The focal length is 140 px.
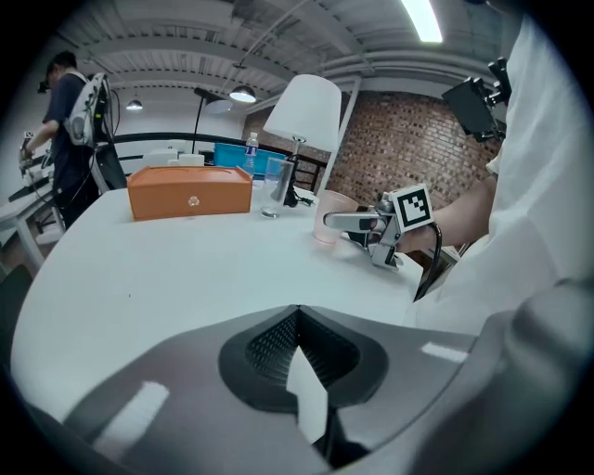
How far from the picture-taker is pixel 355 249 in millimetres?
311

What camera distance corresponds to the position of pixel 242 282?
0.159 meters

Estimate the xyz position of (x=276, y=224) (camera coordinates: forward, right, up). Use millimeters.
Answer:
(307, -46, 29)

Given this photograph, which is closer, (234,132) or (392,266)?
(392,266)

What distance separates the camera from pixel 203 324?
10.4 cm

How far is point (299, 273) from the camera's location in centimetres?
20.0

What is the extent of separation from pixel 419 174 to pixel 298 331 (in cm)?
205.9

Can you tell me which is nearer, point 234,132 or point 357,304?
point 357,304

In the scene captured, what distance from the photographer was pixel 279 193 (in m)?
0.307

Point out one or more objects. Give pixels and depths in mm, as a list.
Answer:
- cup (326,232): 281 mm

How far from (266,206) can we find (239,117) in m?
5.959

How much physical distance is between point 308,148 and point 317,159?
0.366 m

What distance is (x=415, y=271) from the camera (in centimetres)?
30.4

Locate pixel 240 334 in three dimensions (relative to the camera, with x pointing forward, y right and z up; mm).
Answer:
(62, -29, -51)

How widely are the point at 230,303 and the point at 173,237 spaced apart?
15.0cm

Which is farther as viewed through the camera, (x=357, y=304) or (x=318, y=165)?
(x=318, y=165)

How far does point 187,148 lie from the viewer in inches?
28.46

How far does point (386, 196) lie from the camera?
0.778 feet
